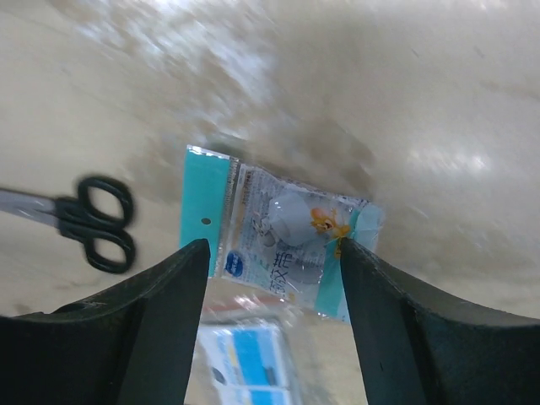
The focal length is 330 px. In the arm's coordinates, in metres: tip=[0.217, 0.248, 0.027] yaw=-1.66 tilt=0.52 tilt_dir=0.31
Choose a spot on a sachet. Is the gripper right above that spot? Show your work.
Sachet: at (283, 245)
Going straight down, the gripper lands at: (275, 242)
Gap right in the image ≈ 0.003 m
Gap up in the image ≈ -0.001 m
Image right, in the arm's axes = (cos(yaw), sin(yaw)) = (cos(-1.66), sin(-1.66)) = (-0.089, -0.996)
Image up, in the arm's axes = (-sin(yaw), cos(yaw)) = (0.996, -0.089)
Move = gap right × image right + gap up × image up = 0.003 × (-0.089, -0.996) + (-0.001) × (0.996, -0.089) = (-0.001, -0.003) m
Target = tip + move = (0.217, 0.248) + (-0.001, -0.003) = (0.216, 0.245) m
Length of the move = √((-0.001)² + (-0.003)²) = 0.003 m
Lined up (within 0.02 m)? 0.003 < 0.02, so yes
